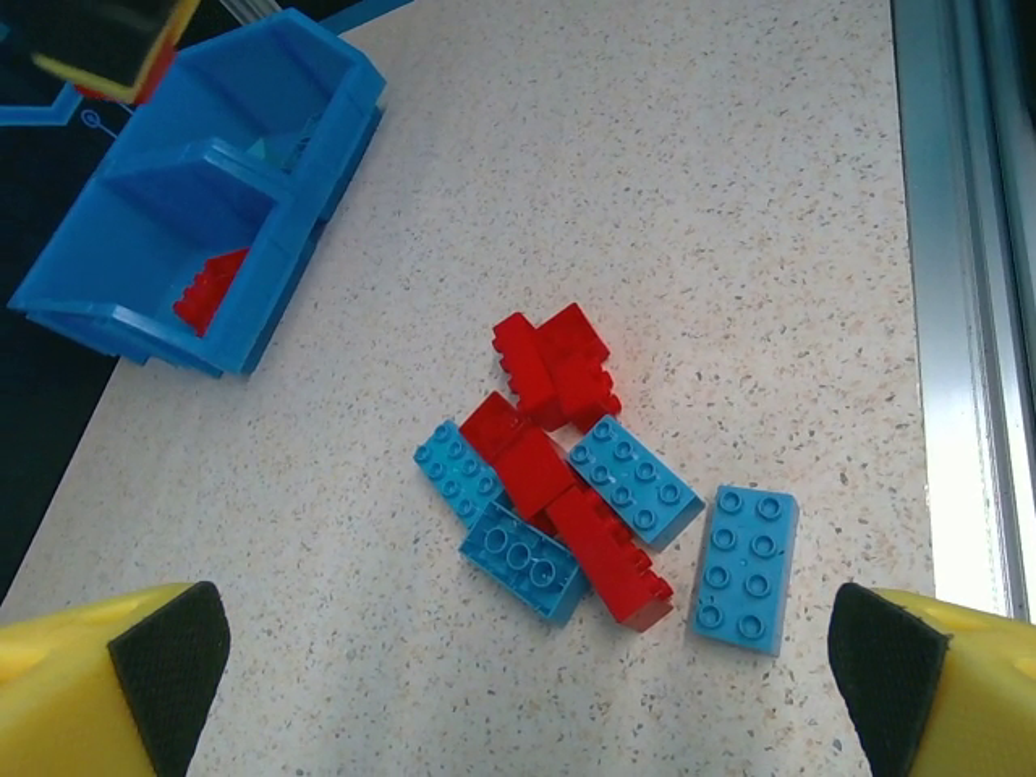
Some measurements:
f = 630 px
object width the red lego seen at [635, 594] = 24 millimeters
the red lego seen at [635, 594] depth from viewpoint = 264 millimeters
estimated width of the light blue brick seen at [641, 489] = 31 millimeters
the light blue brick seen at [641, 489] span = 64 millimeters
the blue plastic bin depth estimate = 634 millimeters
max dimension of the red lego seen at [635, 594] = 70 millimeters
